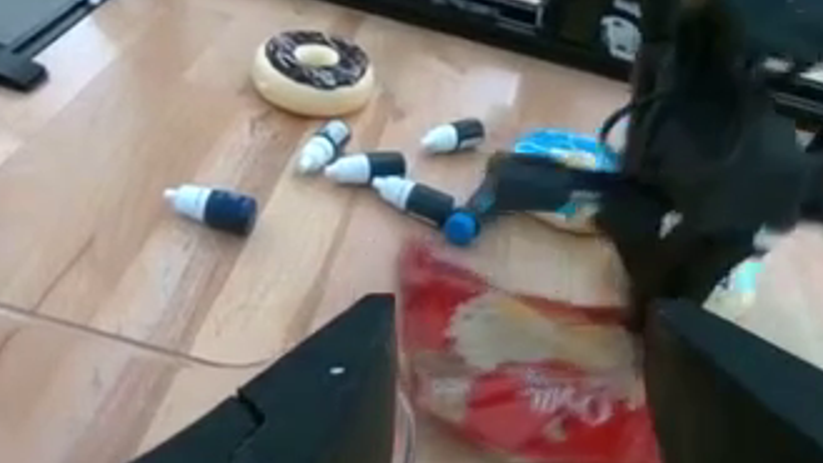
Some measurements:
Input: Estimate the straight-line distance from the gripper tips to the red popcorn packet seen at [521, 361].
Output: approximately 28.5 cm
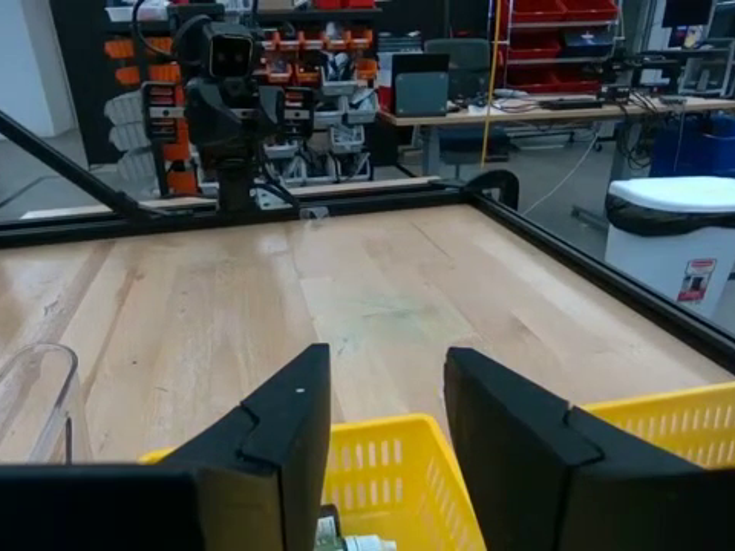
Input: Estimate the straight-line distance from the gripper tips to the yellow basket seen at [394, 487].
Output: approximately 19.4 cm
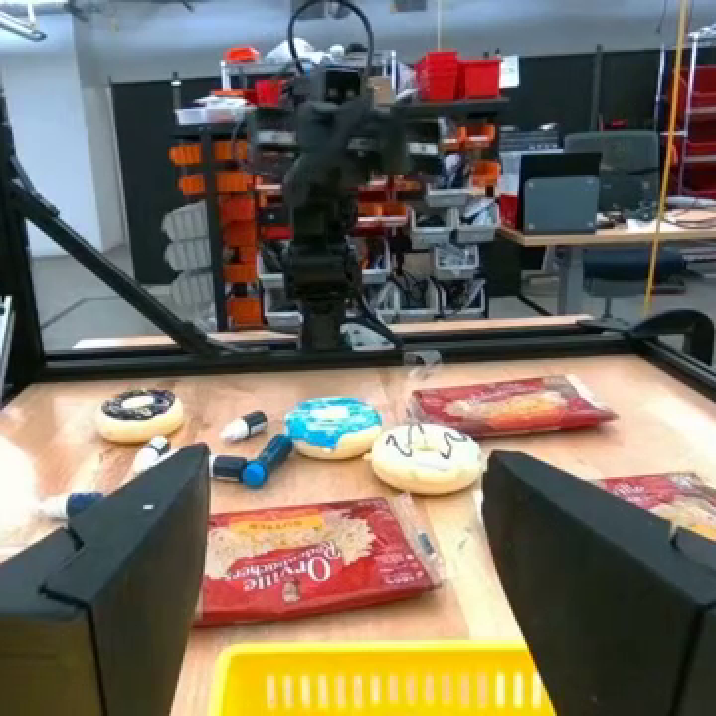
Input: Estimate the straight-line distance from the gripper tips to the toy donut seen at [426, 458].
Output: approximately 39.1 cm
